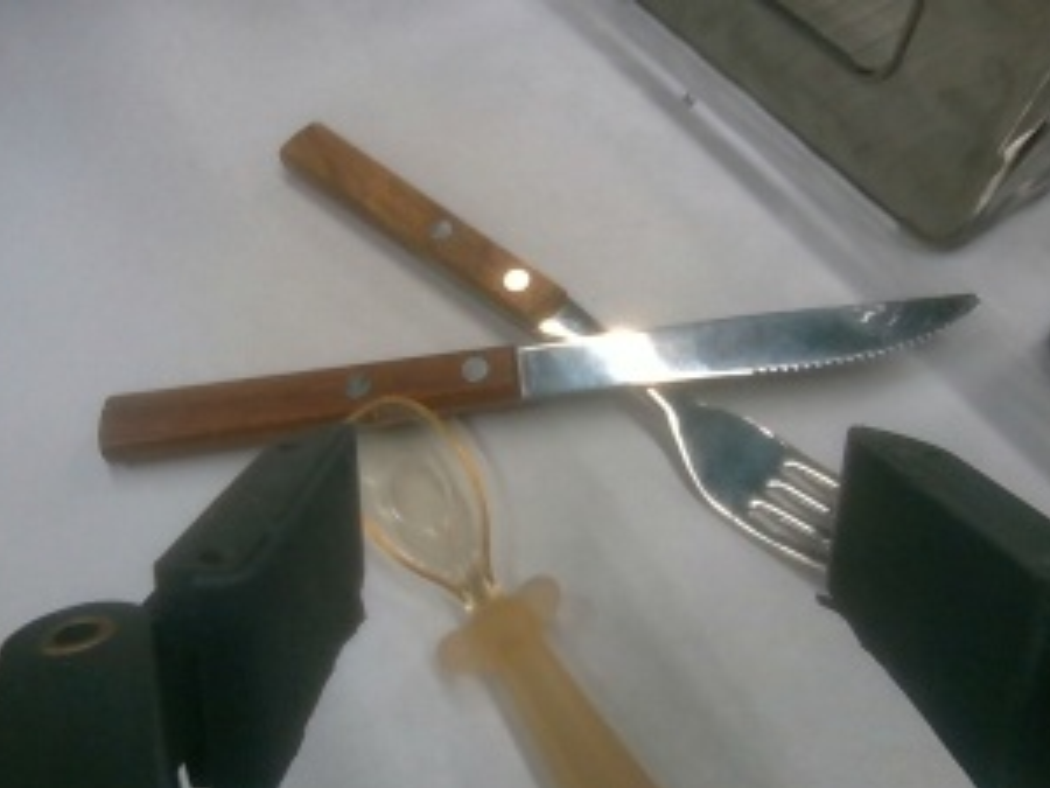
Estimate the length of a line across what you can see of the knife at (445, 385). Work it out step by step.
True size ≈ 19.9 cm
Edges: (98, 430), (952, 320)
Apparent size = √((952 − 98)² + (430 − 320)²) = 861 px
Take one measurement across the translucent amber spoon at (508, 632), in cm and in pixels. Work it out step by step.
True size ≈ 2.4 cm
Edges: (450, 667), (556, 605)
Apparent size = √((556 − 450)² + (667 − 605)²) = 123 px
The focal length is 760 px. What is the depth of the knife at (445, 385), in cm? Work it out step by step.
Depth = focal length × true size ÷ apparent size = 760 × 19.9 ÷ 861 = 17.6 cm
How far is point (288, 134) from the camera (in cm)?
23.2
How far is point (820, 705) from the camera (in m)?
0.150
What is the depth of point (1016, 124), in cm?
16.2
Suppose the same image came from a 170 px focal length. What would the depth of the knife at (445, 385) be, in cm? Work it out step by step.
Depth = focal length × true size ÷ apparent size = 170 × 19.9 ÷ 861 = 3.9 cm
